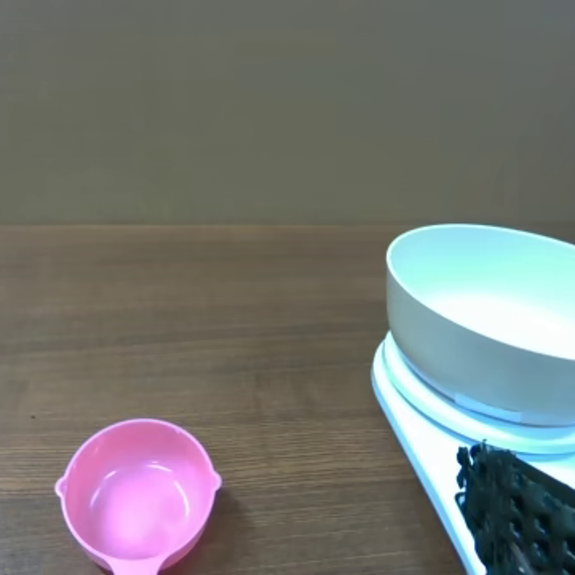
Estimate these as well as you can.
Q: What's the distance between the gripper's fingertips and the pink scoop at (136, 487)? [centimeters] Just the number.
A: 21.1
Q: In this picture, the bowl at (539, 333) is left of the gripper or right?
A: right
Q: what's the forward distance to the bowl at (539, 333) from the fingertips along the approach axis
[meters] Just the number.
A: 0.248
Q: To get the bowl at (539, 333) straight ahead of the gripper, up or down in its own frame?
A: down
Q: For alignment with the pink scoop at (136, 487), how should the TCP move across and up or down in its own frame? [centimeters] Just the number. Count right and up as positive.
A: [-5.4, -15.1]
